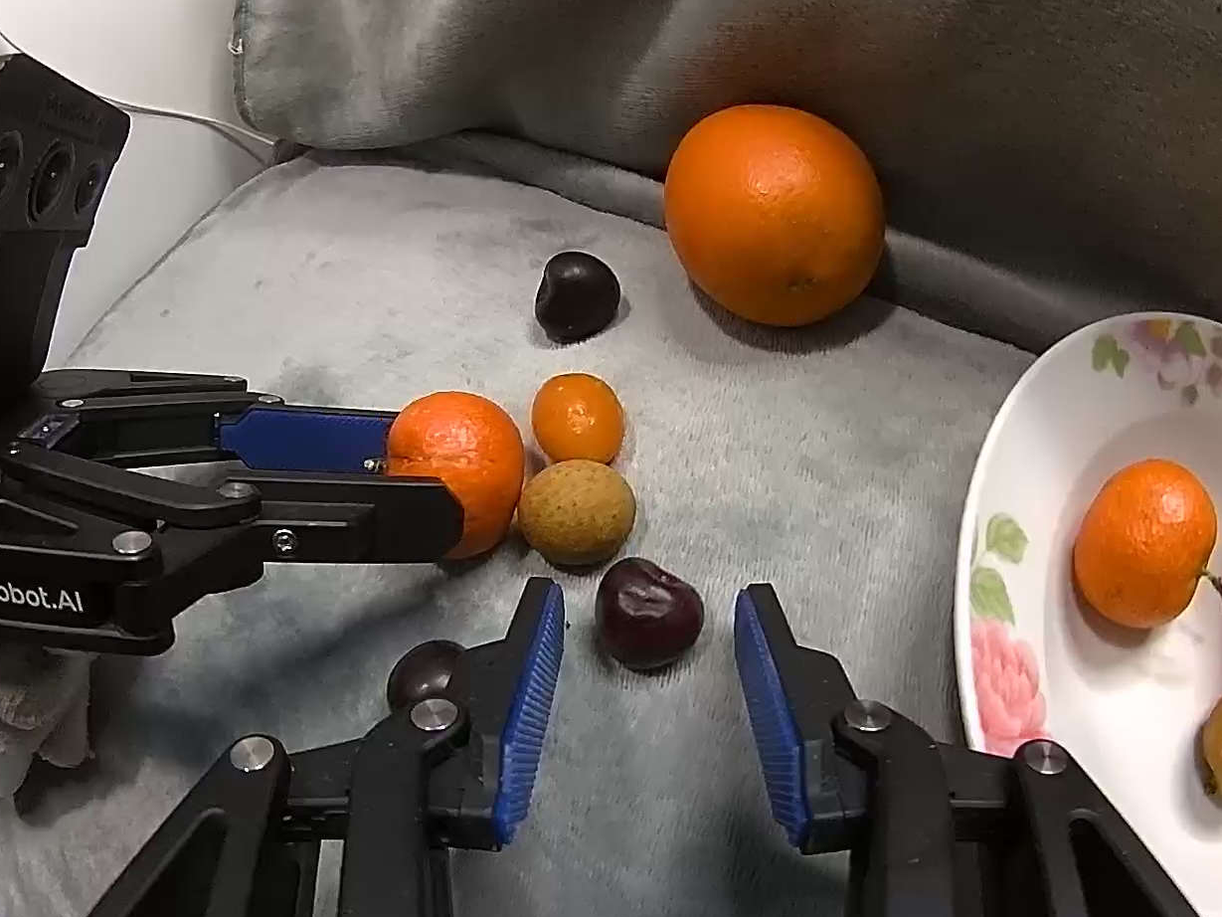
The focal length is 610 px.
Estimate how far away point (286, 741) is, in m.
0.127
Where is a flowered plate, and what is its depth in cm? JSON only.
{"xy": [1135, 374], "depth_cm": 12.2}
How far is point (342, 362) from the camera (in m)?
0.207
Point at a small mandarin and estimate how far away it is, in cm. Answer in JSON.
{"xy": [579, 419], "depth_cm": 15.2}
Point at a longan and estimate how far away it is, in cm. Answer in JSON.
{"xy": [576, 510], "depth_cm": 13.6}
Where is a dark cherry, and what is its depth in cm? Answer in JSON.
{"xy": [648, 613], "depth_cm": 12.1}
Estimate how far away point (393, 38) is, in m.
0.217
